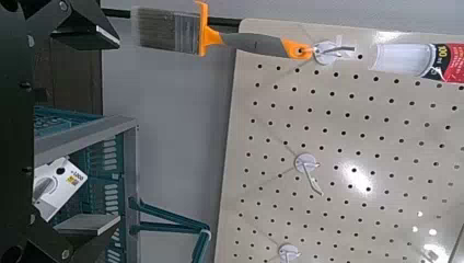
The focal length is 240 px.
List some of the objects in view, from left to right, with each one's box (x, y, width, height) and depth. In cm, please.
beige pegboard: [216, 20, 248, 243], 38.3 cm
white pegboard hook: [294, 153, 30, 43], 39.1 cm
white pegboard hook: [314, 35, 42, 31], 34.0 cm
white sealant tube: [370, 44, 94, 39], 23.3 cm

